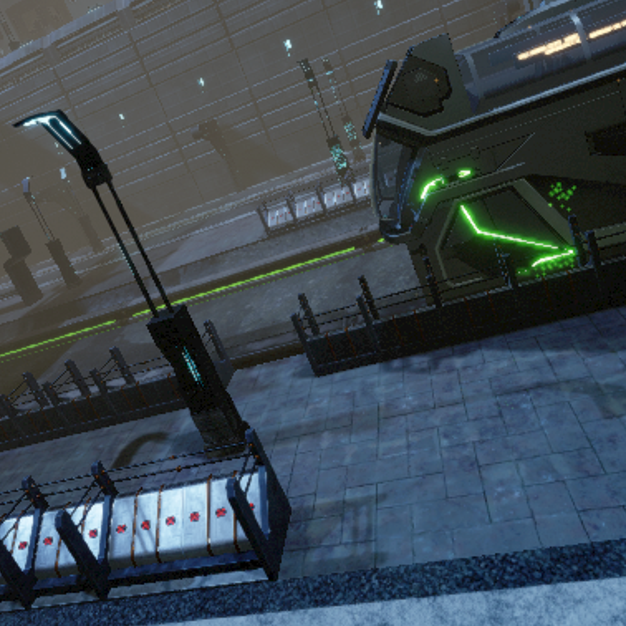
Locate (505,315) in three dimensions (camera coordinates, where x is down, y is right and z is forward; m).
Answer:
(-0.03, 3.08, 8.83)

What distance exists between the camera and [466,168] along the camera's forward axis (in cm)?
919

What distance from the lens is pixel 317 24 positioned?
1164 inches

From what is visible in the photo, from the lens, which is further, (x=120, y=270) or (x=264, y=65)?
(x=264, y=65)

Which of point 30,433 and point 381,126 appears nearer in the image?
point 381,126

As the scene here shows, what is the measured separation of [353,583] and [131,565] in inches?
115

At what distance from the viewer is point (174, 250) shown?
2461 centimetres

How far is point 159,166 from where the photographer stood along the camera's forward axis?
1360 inches

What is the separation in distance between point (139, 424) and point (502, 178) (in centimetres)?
820

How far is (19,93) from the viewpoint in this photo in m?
33.4

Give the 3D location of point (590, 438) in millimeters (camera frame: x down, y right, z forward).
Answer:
(1368, 3145, 6500)

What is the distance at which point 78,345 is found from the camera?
20548mm

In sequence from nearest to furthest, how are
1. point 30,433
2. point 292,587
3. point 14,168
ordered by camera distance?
point 292,587, point 30,433, point 14,168

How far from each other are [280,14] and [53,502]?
95.7ft

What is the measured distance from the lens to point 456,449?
7071mm

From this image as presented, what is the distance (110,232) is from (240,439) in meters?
33.1

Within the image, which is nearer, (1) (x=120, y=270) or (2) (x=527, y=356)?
(2) (x=527, y=356)

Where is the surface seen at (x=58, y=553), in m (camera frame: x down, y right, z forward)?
(3.15, -3.41, 7.32)

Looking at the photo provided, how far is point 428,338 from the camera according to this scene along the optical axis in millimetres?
9202

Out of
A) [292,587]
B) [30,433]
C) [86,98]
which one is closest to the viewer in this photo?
[292,587]

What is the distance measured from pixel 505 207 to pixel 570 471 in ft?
16.8

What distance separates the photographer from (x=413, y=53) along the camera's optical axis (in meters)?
8.73

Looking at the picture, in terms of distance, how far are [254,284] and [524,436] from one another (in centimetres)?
1335
